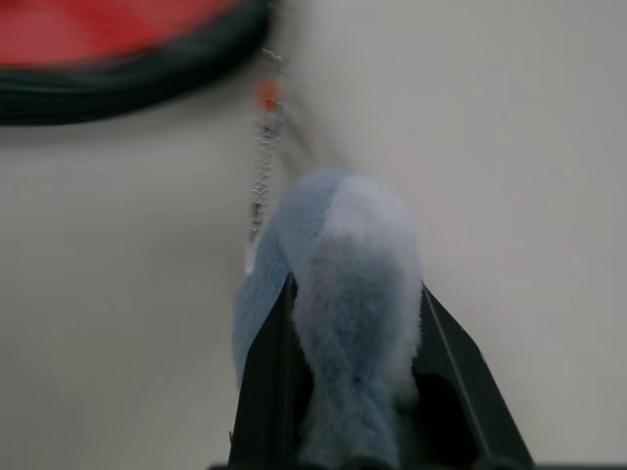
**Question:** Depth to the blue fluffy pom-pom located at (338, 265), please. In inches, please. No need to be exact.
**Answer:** 3 in

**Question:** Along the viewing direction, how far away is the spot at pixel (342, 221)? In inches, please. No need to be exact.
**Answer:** 3 in

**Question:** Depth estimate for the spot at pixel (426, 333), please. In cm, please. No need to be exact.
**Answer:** 6 cm

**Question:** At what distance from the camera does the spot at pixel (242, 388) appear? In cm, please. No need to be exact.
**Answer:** 6 cm

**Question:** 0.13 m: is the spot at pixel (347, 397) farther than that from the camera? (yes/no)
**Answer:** no

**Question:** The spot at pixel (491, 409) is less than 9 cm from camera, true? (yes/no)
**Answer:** yes

